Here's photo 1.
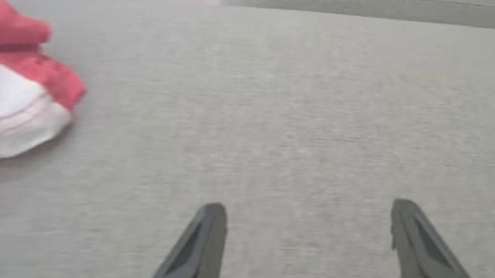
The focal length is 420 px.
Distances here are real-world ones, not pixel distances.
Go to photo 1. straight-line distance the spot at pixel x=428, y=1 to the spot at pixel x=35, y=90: 47.0 centimetres
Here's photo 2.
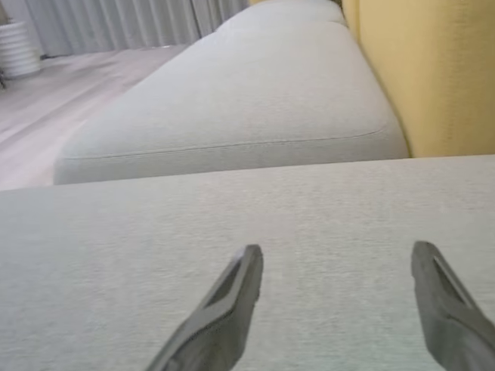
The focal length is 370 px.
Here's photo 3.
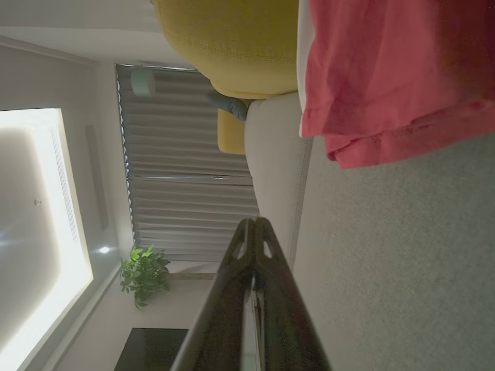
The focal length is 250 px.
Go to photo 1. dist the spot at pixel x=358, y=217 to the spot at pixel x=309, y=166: 3.6 centimetres
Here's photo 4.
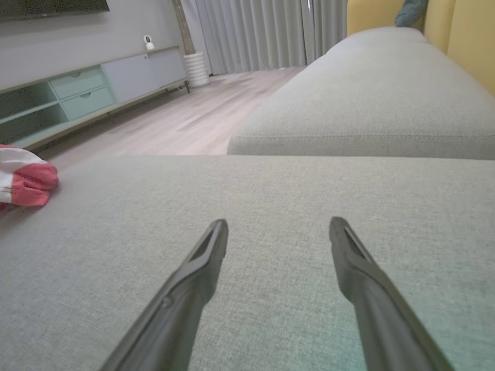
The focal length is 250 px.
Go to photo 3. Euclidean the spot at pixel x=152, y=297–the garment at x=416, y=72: 393.0 centimetres
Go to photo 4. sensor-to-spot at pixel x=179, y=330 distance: 6.4 centimetres
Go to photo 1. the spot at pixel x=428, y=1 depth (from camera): 51.5 centimetres
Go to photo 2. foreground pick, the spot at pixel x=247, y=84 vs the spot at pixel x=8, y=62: the spot at pixel x=247, y=84
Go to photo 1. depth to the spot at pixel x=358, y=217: 17.4 centimetres
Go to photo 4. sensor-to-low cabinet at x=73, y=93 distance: 205.1 centimetres
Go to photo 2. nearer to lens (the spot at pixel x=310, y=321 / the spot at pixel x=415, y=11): the spot at pixel x=310, y=321
